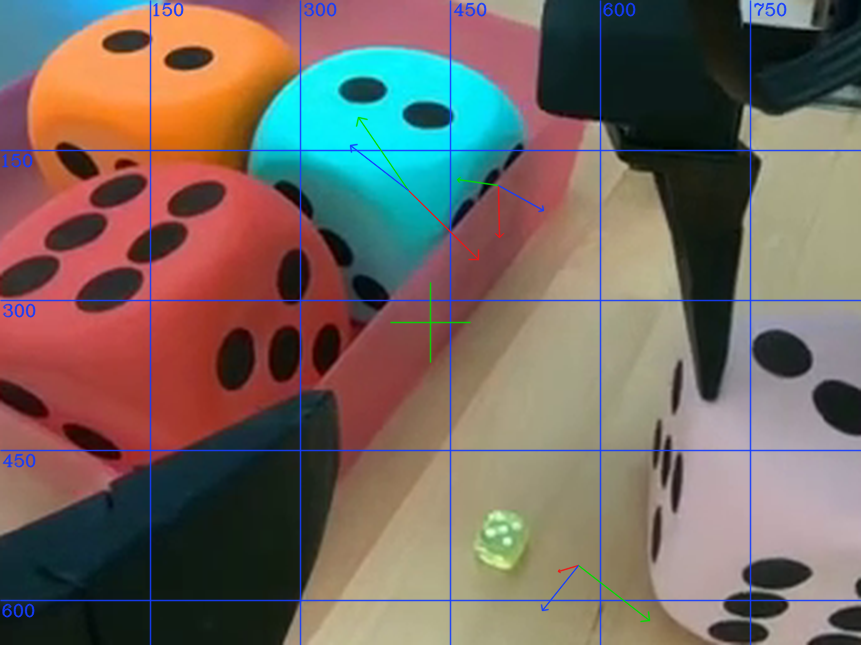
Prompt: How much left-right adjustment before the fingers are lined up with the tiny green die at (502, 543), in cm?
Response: Measured sideways from the fingers, the position of the tiny green die at (502, 543) is 2.6 cm to the left.

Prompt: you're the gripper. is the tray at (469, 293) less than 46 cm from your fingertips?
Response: Yep.

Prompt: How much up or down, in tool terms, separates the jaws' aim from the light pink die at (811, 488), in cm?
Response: The up/down move of the end effector in its own frame that lines it up with the light pink die at (811, 488) is 5.9 cm down.

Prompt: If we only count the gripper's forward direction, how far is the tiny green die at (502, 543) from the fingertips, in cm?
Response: The fingertips would come level with the tiny green die at (502, 543) after a forward move of 12.1 cm.

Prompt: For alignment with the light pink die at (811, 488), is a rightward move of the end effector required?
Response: Yep.

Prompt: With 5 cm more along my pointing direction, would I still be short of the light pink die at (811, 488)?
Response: Yep.

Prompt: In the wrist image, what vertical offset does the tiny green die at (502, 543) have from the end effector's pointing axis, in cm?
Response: Seen from the wrist camera, the tiny green die at (502, 543) sits off the gripper axis vertically, at 11.1 cm down.

